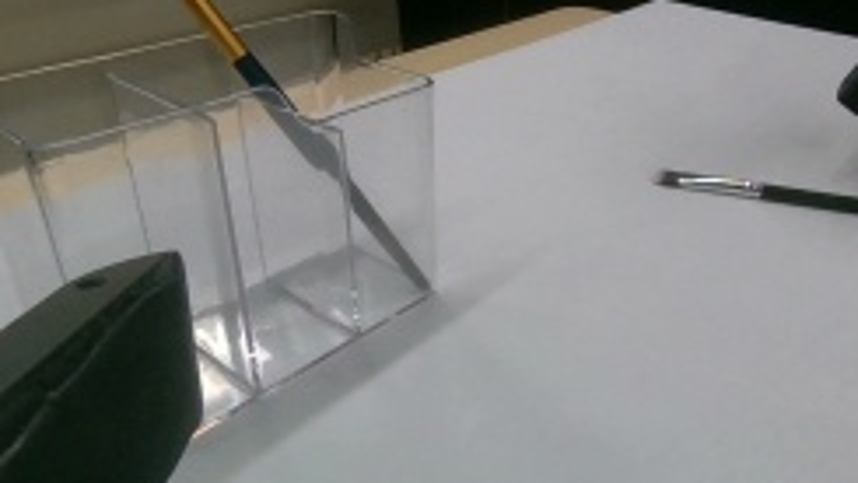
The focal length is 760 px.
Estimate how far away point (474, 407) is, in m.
0.242
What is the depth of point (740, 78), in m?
0.531
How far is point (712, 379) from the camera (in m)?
0.256
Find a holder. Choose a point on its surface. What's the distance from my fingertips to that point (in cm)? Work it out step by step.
Where the fingertips would meet: at (556, 276), depth ≈ 11.4 cm
Holder: at (138, 159), depth ≈ 18.4 cm
Ahead = object depth − fingertip depth = 18.4 − 11.4 = 7.0 cm
Right of the fingertips ≈ -9.6 cm
Down from the fingertips ≈ -2.4 cm
Total distance = √(ahead² + right² + down²) = √(7.0² + (-9.6)² + (-2.4)²) = 12.1 cm
